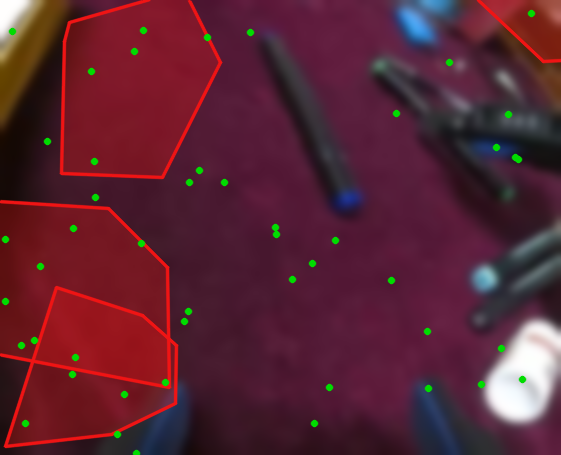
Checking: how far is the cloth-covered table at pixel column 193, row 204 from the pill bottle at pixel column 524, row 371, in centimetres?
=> 16.9 centimetres
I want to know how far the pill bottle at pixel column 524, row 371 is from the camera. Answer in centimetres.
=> 17.3 centimetres
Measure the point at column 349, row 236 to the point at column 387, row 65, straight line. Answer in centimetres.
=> 19.6 centimetres
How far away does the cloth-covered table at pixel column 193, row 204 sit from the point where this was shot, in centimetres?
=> 18.7 centimetres
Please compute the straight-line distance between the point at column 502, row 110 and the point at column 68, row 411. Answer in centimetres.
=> 25.2 centimetres
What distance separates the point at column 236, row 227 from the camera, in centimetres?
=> 18.9 centimetres
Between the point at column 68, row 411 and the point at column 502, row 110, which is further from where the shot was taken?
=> the point at column 502, row 110
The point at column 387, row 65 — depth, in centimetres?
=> 34.2 centimetres
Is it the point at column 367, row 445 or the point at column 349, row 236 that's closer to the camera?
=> the point at column 367, row 445
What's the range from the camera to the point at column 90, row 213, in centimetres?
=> 16.2 centimetres
